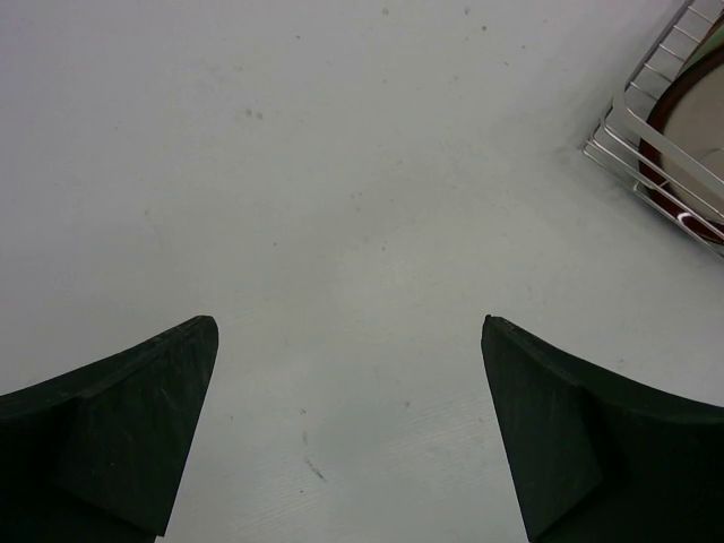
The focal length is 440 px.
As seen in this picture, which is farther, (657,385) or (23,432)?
(657,385)

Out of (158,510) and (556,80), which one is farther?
(556,80)

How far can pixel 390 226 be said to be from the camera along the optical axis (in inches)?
16.61

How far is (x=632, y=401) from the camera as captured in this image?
0.251 ft

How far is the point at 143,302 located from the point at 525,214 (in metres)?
0.37

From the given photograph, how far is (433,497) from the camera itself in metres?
0.38

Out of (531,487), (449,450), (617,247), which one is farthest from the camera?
(617,247)

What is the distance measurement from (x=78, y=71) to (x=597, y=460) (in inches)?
20.94

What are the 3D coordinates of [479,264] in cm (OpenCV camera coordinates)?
(10.8, -1.3, 42.1)

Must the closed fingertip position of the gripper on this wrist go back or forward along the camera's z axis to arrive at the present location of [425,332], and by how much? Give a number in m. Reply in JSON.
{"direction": "forward", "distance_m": 0.256}

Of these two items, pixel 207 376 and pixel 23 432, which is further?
pixel 207 376

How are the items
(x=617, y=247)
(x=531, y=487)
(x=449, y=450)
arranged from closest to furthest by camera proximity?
(x=531, y=487), (x=449, y=450), (x=617, y=247)

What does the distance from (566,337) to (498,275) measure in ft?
0.28

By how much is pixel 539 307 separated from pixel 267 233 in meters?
0.27

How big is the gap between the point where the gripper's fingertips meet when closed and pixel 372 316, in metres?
0.26

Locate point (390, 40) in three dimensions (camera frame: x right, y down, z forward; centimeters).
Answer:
(2.7, -24.8, 45.9)

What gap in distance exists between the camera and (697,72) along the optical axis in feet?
1.20

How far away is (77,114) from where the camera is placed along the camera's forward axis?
16.58 inches

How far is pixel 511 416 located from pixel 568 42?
1.613 ft

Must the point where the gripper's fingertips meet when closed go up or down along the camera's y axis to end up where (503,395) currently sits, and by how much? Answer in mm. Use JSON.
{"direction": "down", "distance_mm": 18}

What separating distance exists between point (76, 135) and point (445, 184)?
35.8cm

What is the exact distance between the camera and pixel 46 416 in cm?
7.1

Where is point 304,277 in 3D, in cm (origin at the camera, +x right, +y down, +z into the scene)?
(-5.5, 0.0, 40.7)

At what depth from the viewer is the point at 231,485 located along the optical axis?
371mm

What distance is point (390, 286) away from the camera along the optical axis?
0.41m

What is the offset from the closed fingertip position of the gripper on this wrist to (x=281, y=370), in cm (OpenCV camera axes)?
(-6.8, 6.6, 24.2)

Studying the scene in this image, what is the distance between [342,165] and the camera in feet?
1.41
